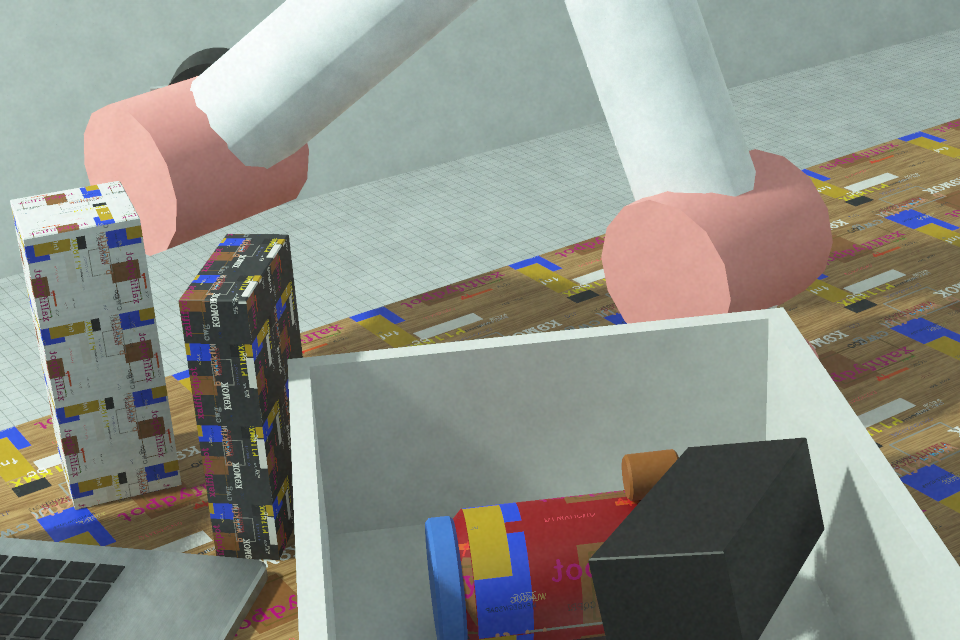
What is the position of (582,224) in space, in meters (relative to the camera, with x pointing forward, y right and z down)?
(3.428, 0.212, -0.198)

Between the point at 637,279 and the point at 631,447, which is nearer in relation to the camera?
the point at 631,447

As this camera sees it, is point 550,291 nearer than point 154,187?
No

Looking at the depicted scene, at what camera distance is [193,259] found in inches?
132.89

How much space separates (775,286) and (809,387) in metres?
0.165

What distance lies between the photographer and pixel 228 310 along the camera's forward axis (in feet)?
3.047

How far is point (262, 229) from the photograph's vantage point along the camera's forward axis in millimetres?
3499

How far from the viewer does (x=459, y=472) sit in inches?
39.76

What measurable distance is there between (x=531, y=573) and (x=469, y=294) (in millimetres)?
489

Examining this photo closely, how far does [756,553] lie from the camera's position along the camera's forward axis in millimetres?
762

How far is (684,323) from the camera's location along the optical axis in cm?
99.0

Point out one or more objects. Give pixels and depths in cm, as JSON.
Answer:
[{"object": "box", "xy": [244, 389], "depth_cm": 95.0}, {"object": "jar", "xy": [520, 567], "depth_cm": 86.5}]

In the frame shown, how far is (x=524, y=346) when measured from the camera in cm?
97.8

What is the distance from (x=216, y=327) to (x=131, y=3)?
2.490m

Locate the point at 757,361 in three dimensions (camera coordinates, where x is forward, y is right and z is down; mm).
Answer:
(1002, 168, 25)

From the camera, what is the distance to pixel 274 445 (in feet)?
3.232

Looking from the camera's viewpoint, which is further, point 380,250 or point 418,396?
point 380,250

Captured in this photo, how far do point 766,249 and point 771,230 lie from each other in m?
0.014
